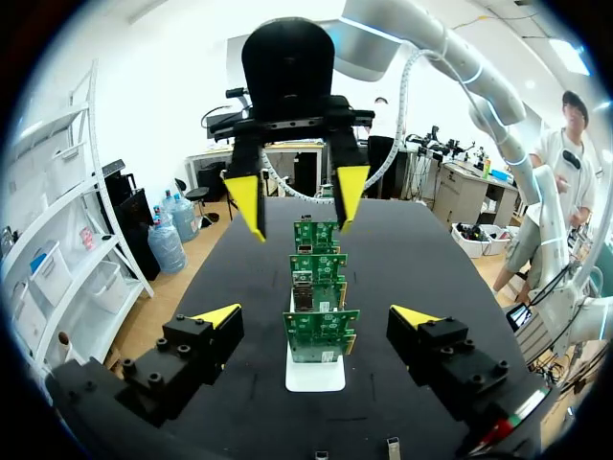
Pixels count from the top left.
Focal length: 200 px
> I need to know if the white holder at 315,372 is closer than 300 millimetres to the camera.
Yes
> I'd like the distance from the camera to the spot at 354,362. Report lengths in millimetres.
It's about 246 millimetres away.
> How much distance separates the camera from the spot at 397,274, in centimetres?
That's 40.4 centimetres.
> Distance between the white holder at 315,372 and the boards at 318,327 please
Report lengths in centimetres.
Roughly 12.3 centimetres.
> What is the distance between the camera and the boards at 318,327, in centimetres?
Its depth is about 16.9 centimetres.
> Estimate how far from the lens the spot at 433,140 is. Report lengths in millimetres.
Its depth is about 1742 millimetres.
